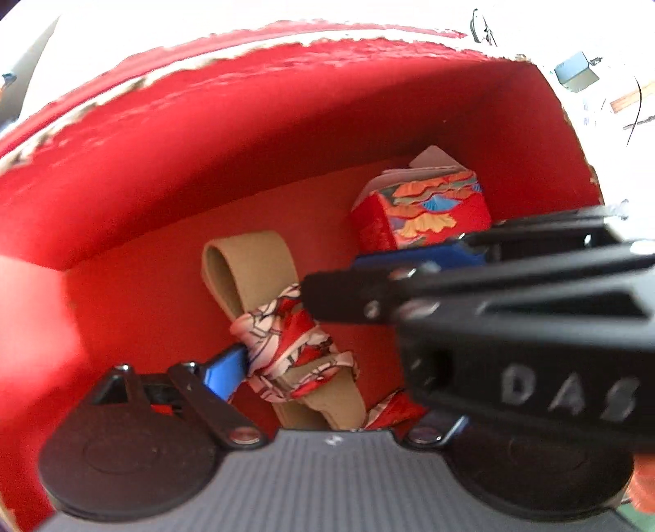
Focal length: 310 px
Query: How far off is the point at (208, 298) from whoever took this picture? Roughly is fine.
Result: ~18 cm
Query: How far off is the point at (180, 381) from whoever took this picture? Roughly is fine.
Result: ~8 cm
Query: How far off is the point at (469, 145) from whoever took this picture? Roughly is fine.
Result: ~18 cm
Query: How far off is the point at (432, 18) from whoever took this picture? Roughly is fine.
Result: ~28 cm
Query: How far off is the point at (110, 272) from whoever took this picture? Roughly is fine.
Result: ~16 cm
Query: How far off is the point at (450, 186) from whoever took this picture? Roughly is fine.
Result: ~19 cm
